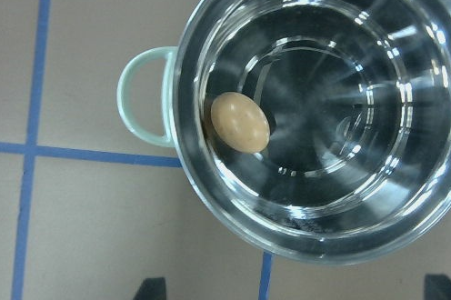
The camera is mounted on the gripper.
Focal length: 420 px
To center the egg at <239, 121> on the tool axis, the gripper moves 2.9 centimeters to the left and 4.8 centimeters up.
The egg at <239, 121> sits 20.2 centimeters from the gripper's fingertips.
